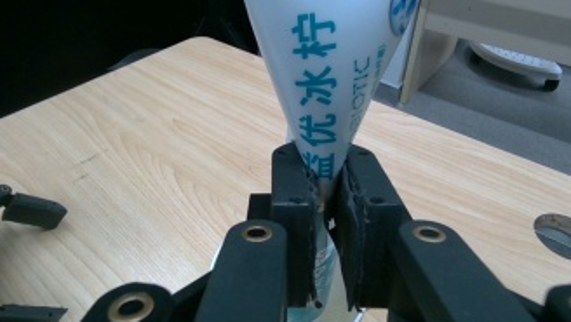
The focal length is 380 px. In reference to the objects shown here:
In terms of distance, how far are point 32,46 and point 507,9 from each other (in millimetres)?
1382

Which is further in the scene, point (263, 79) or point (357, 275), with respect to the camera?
point (263, 79)

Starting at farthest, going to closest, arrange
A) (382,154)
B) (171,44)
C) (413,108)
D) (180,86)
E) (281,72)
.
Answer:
(413,108), (171,44), (180,86), (382,154), (281,72)

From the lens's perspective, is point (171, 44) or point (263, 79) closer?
point (263, 79)

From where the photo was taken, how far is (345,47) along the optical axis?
0.209ft

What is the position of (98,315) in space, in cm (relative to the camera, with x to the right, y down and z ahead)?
(-2.7, 2.2, 5.5)

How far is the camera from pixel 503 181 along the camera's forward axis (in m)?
0.364

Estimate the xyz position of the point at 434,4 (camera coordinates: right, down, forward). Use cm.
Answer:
(51.8, -54.6, 129.2)

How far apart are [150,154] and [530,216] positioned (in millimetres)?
365

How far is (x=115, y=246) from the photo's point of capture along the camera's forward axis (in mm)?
308

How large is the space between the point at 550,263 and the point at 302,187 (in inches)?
11.98

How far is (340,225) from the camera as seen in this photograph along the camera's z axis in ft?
0.305

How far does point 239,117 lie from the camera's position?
0.443 m

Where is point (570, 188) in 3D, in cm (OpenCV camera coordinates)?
(27.1, 2.6, 35.7)

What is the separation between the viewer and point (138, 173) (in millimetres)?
371

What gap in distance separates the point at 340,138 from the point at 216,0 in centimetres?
147.8

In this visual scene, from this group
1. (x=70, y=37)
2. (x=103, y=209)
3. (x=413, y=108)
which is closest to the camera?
(x=103, y=209)

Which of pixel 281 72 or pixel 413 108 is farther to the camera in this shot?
pixel 413 108

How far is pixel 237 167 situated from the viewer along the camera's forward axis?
376 mm

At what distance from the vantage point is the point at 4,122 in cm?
43.4

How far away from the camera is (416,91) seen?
5.500 ft

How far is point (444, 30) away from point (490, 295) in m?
1.462

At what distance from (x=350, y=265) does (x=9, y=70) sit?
3.800ft
